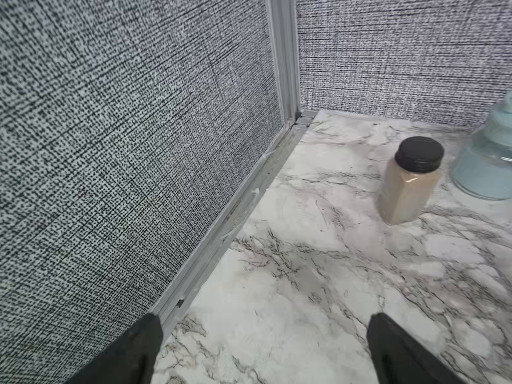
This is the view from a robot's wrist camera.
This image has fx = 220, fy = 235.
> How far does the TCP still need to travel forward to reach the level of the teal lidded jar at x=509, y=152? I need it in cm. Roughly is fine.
Approximately 18 cm.
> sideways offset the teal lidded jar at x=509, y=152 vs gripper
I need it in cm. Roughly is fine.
My estimate is 28 cm to the right.
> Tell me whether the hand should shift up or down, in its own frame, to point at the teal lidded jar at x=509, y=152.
It's up.
